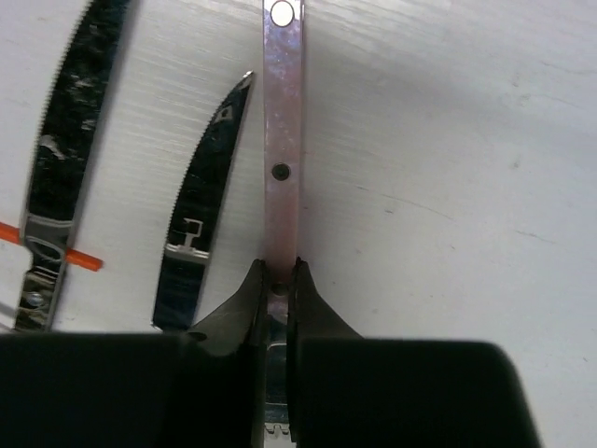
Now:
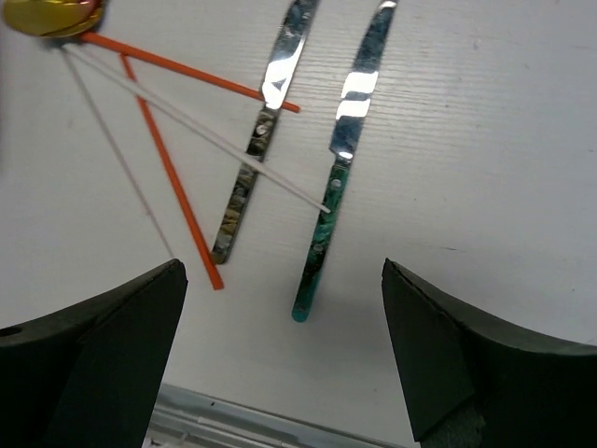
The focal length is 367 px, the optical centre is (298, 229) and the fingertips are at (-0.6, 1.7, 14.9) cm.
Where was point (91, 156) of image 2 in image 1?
out of view
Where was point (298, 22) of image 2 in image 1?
[75, 133]
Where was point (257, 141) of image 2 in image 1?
[32, 312]
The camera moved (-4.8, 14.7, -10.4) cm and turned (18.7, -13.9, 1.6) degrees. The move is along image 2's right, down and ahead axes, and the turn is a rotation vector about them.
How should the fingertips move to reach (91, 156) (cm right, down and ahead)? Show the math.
Same point in image 1: out of view, so can't triangulate
Estimated depth ~ 28.6 cm
Right of the camera ~ -16.3 cm
Down from the camera ~ -5.8 cm
From the fingertips = (right, down, depth) - fingertips = (-16.3, -5.8, 28.6) - (-0.6, 1.7, 14.9) = (-15.7, -7.5, 13.7) cm
If I closed now, would that point be between the fingertips? no
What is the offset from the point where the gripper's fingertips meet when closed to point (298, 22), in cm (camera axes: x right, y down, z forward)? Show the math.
Same point in image 1: (75, 133)
Lens distortion: small
Corrected for the turn = (75, 133) rotated by (-18.7, 13.9, -1.6) degrees = (187, 263)
Parallax in y = 263 - 22 = 241 px
Pixels from centre = 263 - 229 = 34 px
Depth = (focal length * move down - pixels from centre * move ahead) / parallax = (367 * 14.7 - 34 * (-10.4)) / 241 = (5394.9 - (-353.6)) / 241 = 5748.5 / 241 = 23.9 cm
Right of the camera ~ 0.0 cm
Down from the camera ~ -13.7 cm
From the fingertips = (right, down, depth) - fingertips = (0.0, -13.7, 23.9) - (-0.6, 1.7, 14.9) = (0.6, -15.4, 9.0) cm
If I closed now, would that point be between the fingertips? no
